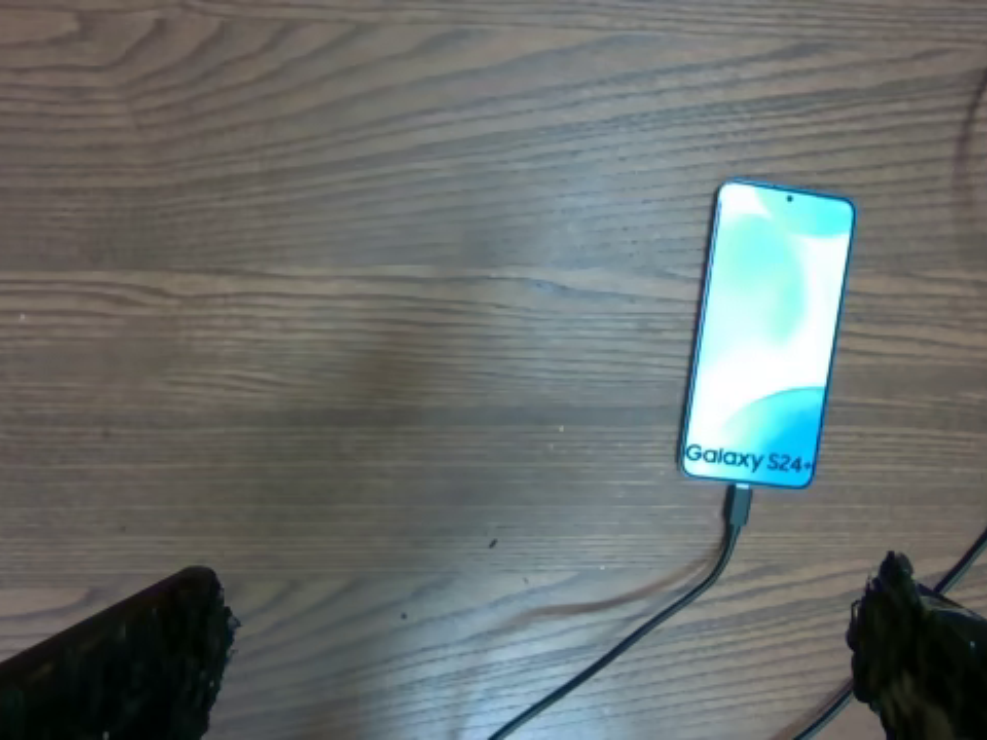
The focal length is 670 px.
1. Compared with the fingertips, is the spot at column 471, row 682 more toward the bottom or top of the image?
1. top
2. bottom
2. bottom
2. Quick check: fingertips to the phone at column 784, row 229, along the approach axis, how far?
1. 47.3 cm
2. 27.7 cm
2. 27.7 cm
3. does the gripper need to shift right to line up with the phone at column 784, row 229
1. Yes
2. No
1. Yes
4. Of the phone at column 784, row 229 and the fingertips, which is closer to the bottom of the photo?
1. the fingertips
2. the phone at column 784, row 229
1. the fingertips
